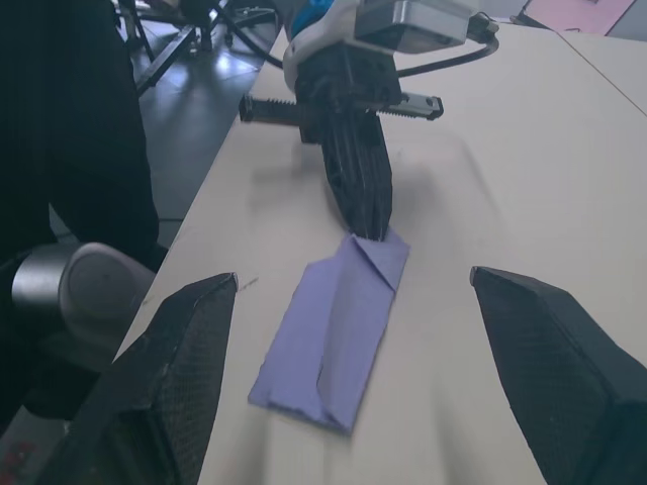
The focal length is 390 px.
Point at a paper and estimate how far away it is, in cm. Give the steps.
Location: (334, 322)
Opposite edges: (288, 306), (381, 337)
Size in pixels = sqrt((381 - 288)^2 + (337 - 306)^2) = 98 px
True size ≈ 4.3 cm
Depth = focal length * true size / size in pixels = 390 * 4.3 / 98 = 17.1 cm
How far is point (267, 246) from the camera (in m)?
0.202
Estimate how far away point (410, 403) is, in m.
0.156
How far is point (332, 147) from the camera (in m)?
0.205
